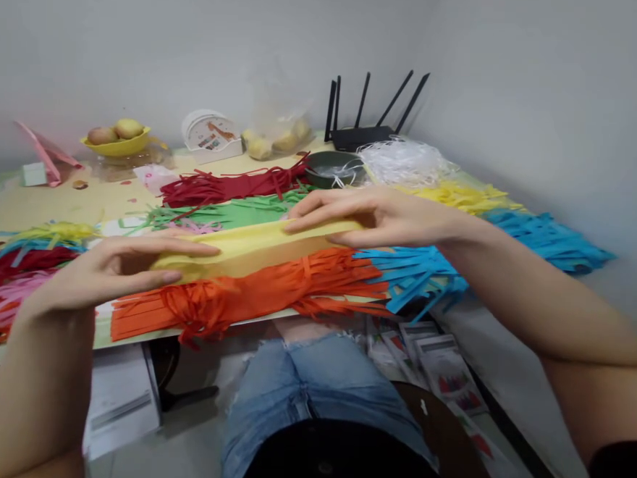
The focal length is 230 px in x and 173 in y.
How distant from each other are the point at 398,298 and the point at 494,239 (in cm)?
26.4

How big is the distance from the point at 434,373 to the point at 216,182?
1.225 metres

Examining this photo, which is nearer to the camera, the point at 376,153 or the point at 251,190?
the point at 251,190

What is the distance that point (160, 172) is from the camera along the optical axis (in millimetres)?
592

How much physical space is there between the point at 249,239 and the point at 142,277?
9.3cm

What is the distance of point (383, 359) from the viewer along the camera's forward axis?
1104mm

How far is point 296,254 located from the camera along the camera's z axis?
0.228 m

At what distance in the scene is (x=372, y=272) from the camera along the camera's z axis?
1.528 ft

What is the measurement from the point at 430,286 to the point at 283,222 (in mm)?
370

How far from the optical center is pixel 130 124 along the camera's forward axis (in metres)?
0.537

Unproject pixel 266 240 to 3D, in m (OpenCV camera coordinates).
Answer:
(-0.047, 0.001, 0.203)

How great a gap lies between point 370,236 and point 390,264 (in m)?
0.306

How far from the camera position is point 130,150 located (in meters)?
0.525

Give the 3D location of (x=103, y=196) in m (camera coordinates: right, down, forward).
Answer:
(-0.617, -0.166, 0.542)

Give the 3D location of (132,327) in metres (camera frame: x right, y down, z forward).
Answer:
(-0.303, 0.197, 0.326)

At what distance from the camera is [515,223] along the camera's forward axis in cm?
56.7

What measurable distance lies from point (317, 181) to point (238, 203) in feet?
0.748

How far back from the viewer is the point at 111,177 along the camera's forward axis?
59.2 centimetres

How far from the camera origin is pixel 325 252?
1.558ft
